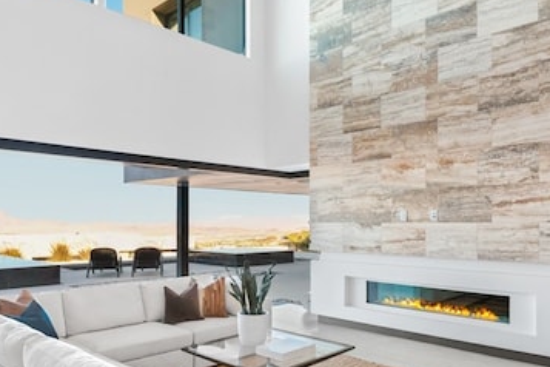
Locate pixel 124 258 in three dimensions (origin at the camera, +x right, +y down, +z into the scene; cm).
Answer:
(-266, 135, 816)

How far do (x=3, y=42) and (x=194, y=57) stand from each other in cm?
220

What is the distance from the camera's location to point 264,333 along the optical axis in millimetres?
3262

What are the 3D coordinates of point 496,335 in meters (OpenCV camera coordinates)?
(2.17, 1.48, 4.28)

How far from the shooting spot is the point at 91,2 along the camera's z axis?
5361mm

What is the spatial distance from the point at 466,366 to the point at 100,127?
4441mm

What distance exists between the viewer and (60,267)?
8422 mm

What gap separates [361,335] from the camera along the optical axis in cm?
517

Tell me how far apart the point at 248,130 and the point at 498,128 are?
339 cm

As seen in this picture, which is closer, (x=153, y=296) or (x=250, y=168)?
(x=153, y=296)

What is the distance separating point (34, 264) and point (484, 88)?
761 centimetres

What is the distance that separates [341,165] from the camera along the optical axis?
5719 mm

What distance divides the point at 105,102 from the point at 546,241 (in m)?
4.64

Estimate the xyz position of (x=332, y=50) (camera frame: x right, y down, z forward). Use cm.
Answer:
(73, -164, 599)

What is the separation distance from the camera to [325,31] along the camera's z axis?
609 centimetres

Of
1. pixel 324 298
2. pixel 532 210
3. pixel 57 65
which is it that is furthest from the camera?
pixel 324 298

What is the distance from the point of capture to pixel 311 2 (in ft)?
20.7

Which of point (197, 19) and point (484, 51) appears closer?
point (484, 51)

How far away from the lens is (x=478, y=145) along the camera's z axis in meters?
4.52

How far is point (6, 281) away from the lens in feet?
25.7

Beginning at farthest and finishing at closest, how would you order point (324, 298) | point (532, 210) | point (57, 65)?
point (324, 298)
point (57, 65)
point (532, 210)

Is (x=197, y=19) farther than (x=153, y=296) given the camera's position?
Yes

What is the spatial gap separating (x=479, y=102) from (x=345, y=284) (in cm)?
255
